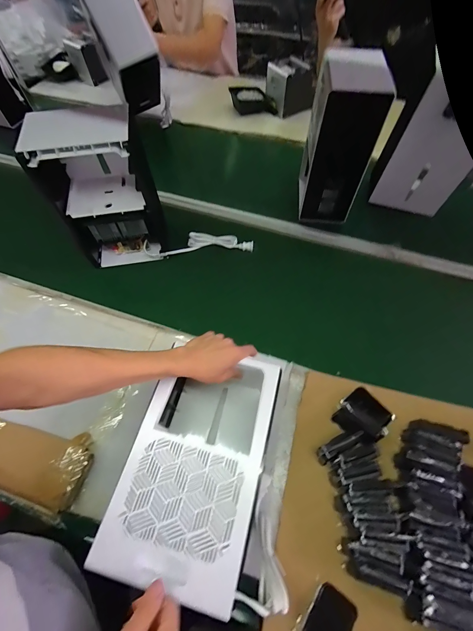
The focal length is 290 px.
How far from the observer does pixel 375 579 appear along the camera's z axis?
0.437m

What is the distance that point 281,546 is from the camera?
0.517m

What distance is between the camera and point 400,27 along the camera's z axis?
1.051 m

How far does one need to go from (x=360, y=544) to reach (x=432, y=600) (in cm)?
11.2

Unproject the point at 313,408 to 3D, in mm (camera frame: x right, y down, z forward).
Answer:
(164, 196, 609)

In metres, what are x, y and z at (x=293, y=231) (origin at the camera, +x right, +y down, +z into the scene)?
(0.180, -0.263, 0.903)

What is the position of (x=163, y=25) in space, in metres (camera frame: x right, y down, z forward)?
(-0.352, -1.397, 1.386)

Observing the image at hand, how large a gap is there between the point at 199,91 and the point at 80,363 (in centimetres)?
122.8

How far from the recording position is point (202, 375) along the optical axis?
0.495m

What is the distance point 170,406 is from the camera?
614 mm

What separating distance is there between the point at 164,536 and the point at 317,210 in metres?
0.853

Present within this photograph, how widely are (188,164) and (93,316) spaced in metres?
0.729

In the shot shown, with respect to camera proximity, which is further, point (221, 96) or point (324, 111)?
point (221, 96)

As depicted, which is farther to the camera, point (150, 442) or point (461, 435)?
point (461, 435)

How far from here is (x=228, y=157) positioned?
115.0 centimetres

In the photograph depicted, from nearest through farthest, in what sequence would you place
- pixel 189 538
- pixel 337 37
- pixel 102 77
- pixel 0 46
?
pixel 189 538
pixel 337 37
pixel 0 46
pixel 102 77

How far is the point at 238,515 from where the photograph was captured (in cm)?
40.6

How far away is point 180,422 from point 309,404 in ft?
0.903

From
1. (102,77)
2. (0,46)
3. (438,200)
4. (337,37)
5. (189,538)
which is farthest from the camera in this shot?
(102,77)

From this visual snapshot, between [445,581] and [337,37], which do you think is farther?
[337,37]

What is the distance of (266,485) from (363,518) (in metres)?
0.166

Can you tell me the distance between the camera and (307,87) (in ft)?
3.547

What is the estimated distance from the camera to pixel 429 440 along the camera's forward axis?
515 mm
